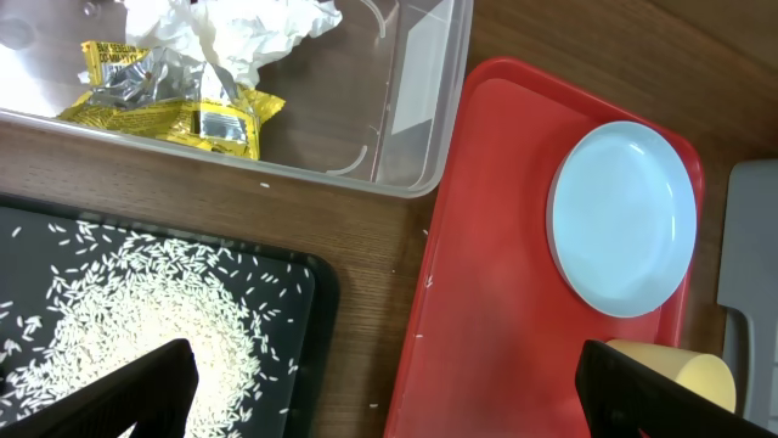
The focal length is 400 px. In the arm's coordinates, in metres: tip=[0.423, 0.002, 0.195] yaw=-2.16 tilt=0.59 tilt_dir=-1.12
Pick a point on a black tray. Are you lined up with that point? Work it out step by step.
Black tray: pixel (30, 251)
Where the gripper would land: (298, 277)
Gap right in the image ~ -0.160 m
Gap up in the image ~ 0.018 m
Image right, in the arm's axes = (cos(yaw), sin(yaw)) = (cos(-2.16), sin(-2.16)) = (-0.556, -0.831)
Image up, in the arm's axes = (-sin(yaw), cos(yaw)) = (0.831, -0.556)
Move = gap right * image right + gap up * image up = -0.160 * (-0.556, -0.831) + 0.018 * (0.831, -0.556) = (0.104, 0.123) m
Goal = tip + move = (0.423, 0.002) + (0.104, 0.123) = (0.527, 0.125) m
Distance to move = sqrt(0.104**2 + 0.123**2) = 0.161 m
Lined up (within 0.02 m)? 0.161 >= 0.02, so no
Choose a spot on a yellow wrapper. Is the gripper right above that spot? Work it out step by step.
Yellow wrapper: pixel (165, 121)
Where the gripper would land: (298, 277)
Gap right in the image ~ -0.084 m
Gap up in the image ~ 0.097 m
Image right, in the arm's axes = (cos(yaw), sin(yaw)) = (cos(-2.16), sin(-2.16)) = (-0.556, -0.831)
Image up, in the arm's axes = (-sin(yaw), cos(yaw)) = (0.831, -0.556)
Move = gap right * image right + gap up * image up = -0.084 * (-0.556, -0.831) + 0.097 * (0.831, -0.556) = (0.127, 0.016) m
Goal = tip + move = (0.423, 0.002) + (0.127, 0.016) = (0.550, 0.018) m
Distance to move = sqrt(0.127**2 + 0.016**2) = 0.128 m
Lined up (within 0.02 m)? 0.128 >= 0.02, so no
